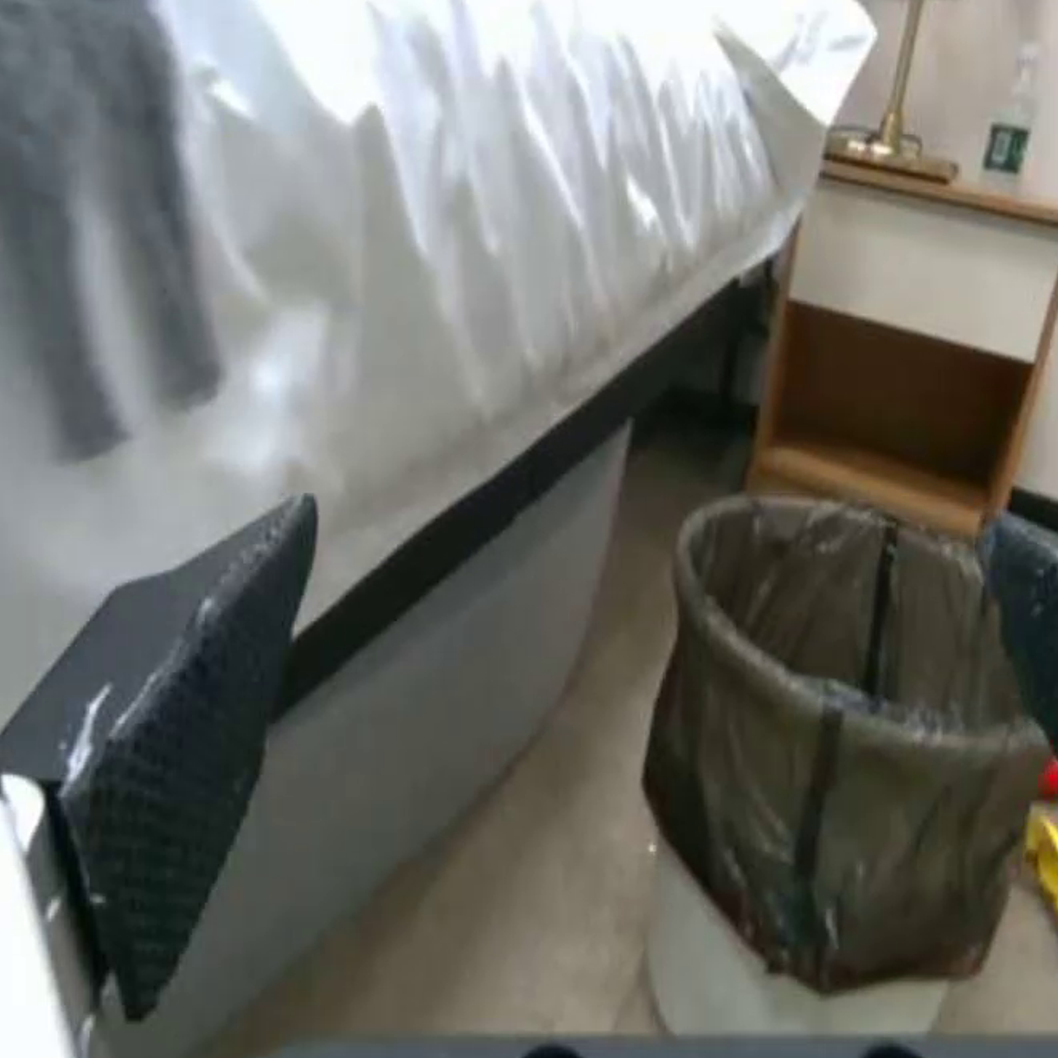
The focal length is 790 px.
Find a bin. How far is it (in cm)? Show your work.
Position in the image: (833, 764)
Edges: (652, 720), (1036, 779)
Apparent size = sqrt((1036 - 652)**2 + (779 - 720)**2) = 389 px
Real size ~ 21.1 cm
Depth = focal length * real size / apparent size = 790 * 21.1 / 389 = 42.9 cm
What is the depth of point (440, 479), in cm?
46.9
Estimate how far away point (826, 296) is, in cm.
116.9
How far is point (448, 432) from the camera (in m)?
0.45
